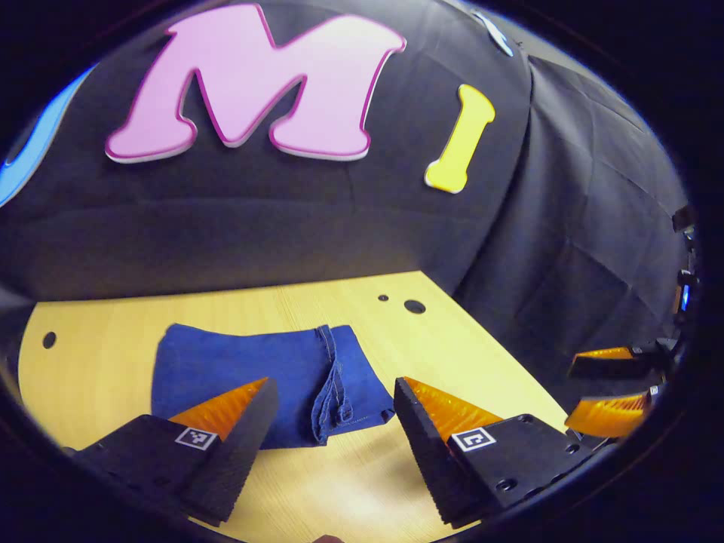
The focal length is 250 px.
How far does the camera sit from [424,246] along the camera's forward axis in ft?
1.732

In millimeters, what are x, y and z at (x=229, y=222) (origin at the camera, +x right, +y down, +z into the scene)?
(-161, -71, 259)

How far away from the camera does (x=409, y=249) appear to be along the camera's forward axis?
1.656 ft

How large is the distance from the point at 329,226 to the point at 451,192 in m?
0.264

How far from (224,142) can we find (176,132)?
0.186 feet

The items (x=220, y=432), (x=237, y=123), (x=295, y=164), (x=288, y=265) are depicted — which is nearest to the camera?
(x=220, y=432)

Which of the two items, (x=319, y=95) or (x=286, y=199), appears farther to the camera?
(x=286, y=199)

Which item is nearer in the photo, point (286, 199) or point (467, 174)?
point (286, 199)

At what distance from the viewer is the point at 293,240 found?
336 mm

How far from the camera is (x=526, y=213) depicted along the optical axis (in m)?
0.567

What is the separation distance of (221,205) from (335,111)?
182 millimetres

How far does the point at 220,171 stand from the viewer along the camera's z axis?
21.0 cm

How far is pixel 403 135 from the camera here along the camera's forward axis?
0.956ft

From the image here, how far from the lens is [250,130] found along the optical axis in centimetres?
19.1

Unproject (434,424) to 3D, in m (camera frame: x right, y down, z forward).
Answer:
(0.031, 0.068, 0.075)

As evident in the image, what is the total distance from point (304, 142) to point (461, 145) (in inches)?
11.45

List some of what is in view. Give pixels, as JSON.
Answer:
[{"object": "table", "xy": [103, 354]}, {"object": "jeans", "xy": [257, 357]}]

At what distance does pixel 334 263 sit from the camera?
42.2 centimetres
